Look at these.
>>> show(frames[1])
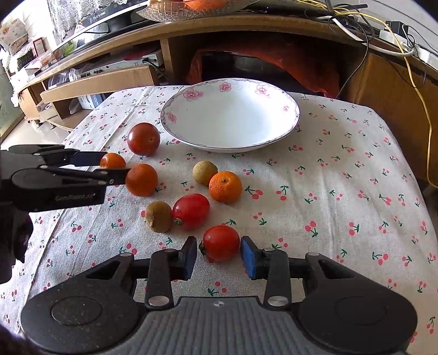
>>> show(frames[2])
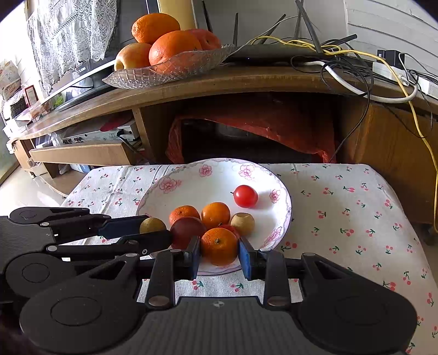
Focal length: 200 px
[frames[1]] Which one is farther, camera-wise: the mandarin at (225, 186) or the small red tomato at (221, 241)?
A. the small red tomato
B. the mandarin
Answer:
B
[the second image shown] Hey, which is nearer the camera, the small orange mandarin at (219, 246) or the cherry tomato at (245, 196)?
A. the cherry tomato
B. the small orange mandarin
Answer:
B
